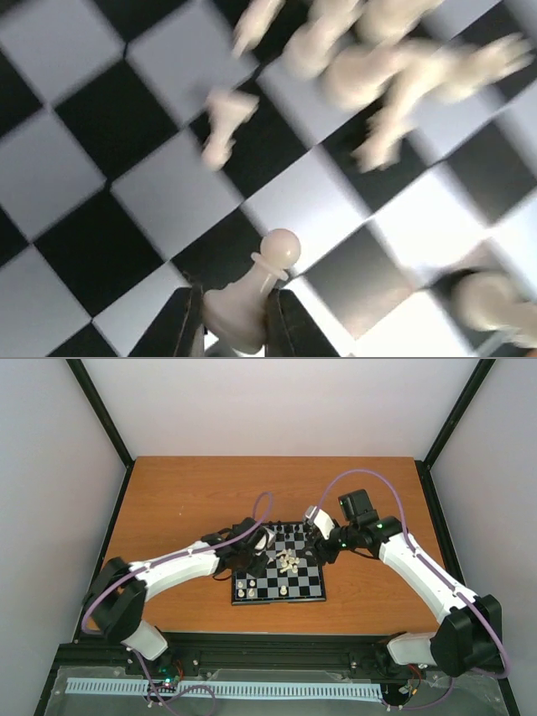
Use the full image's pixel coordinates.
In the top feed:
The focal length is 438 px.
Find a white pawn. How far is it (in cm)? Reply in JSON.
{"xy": [254, 296], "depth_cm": 8.8}
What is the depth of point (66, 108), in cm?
14.5
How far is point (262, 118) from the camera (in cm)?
15.0
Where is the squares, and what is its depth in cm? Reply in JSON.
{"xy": [48, 166], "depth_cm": 14.4}
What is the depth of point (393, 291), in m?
0.15
